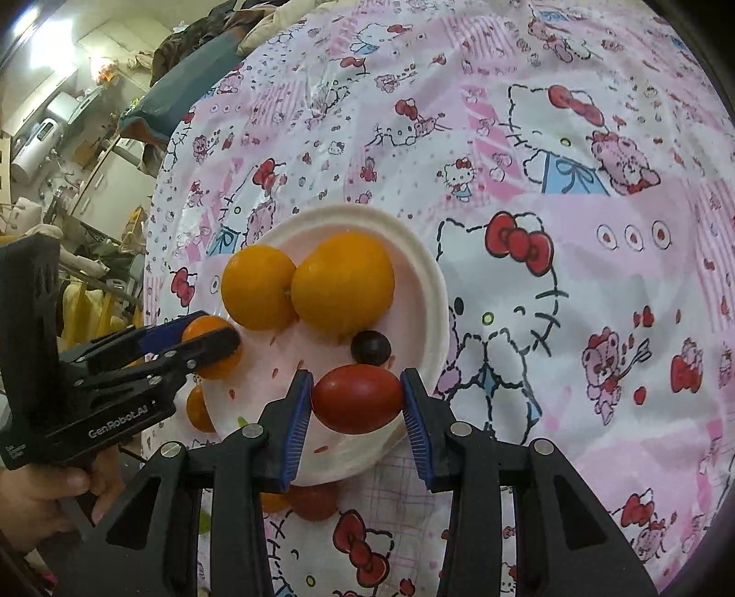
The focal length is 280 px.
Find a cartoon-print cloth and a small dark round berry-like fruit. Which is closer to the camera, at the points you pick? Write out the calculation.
Cartoon-print cloth: at (555, 152), depth ≈ 13.9 cm
Small dark round berry-like fruit: at (371, 347), depth ≈ 16.7 cm
Comparison: 13.9 < 16.7
Closer: cartoon-print cloth
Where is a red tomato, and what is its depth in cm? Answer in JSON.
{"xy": [356, 398], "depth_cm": 10.5}
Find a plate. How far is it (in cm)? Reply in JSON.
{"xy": [414, 324], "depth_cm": 16.0}
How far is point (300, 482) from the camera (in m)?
0.136
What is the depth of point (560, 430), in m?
0.103
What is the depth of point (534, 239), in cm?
13.2
